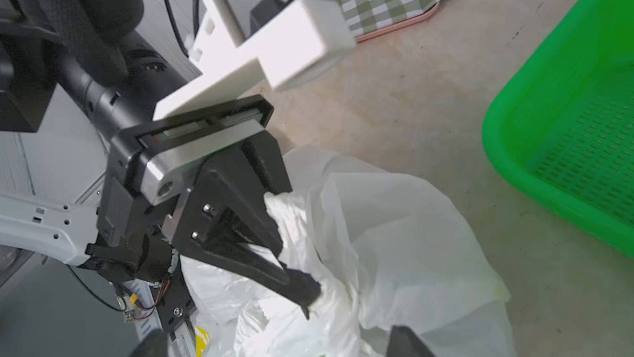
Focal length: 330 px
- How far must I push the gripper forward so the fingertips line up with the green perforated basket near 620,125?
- The axial distance from the jaws to the green perforated basket near 620,125 is 249 millimeters.
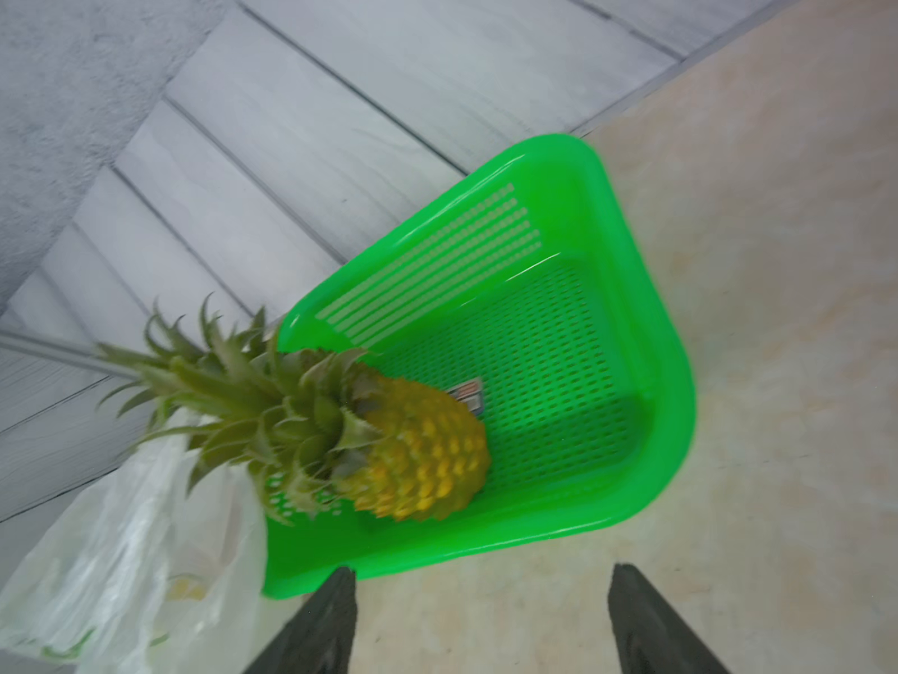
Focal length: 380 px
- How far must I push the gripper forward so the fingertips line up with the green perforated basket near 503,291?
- The axial distance from the jaws to the green perforated basket near 503,291 is 296 millimeters.
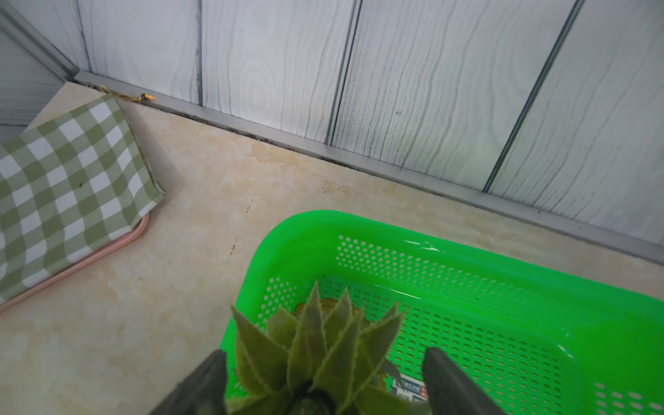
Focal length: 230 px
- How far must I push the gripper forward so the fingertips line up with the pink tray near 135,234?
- The axial distance from the jaws to the pink tray near 135,234 is 194 millimeters.
